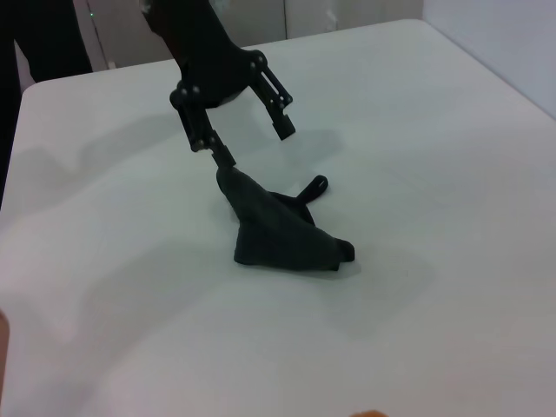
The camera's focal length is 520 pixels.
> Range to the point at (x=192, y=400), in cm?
35.6 cm
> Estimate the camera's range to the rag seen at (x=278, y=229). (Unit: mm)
438 mm
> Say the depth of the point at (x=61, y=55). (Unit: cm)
114.5 cm
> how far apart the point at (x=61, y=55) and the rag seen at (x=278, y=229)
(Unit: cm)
92.1 cm
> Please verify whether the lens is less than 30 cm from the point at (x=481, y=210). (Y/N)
N
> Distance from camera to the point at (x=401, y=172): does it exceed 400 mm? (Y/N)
Y
